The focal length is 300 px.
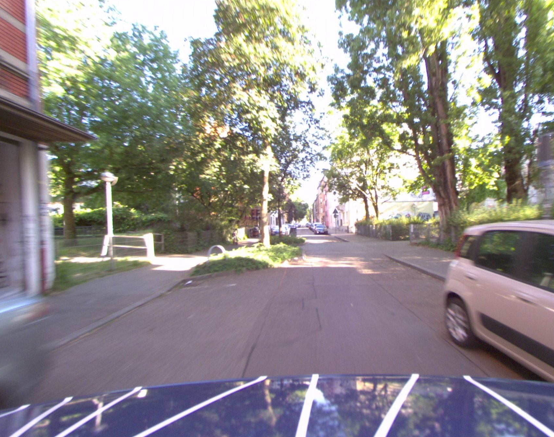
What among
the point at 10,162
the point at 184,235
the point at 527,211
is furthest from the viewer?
the point at 184,235

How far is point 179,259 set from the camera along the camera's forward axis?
571 inches

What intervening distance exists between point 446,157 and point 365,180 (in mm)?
17300

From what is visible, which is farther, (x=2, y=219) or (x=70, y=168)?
(x=70, y=168)

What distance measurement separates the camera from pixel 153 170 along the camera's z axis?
65.3 feet

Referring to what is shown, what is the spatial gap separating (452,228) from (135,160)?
16.5 meters

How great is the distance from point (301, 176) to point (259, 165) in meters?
12.2

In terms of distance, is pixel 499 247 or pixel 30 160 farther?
pixel 30 160

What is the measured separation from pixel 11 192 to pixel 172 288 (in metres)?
3.85

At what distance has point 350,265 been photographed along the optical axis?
10.9 m

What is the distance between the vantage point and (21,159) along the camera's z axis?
7115 mm

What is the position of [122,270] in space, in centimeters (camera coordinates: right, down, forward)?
(-500, 175, 1057)

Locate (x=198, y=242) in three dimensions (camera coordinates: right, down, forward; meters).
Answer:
(-4.31, 1.44, 17.72)

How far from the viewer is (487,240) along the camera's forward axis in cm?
298

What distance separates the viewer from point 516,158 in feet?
38.3

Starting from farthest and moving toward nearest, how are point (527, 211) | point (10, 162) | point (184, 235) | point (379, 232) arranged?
point (379, 232) > point (184, 235) > point (527, 211) > point (10, 162)

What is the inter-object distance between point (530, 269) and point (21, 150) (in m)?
9.18

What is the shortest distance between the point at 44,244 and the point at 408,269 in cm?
997

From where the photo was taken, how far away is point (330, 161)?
2533 centimetres

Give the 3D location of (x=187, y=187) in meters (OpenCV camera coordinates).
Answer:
(-7.39, -2.61, 26.75)

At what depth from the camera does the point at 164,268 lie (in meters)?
12.1

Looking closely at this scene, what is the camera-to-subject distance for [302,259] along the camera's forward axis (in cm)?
1195

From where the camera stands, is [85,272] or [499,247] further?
[85,272]
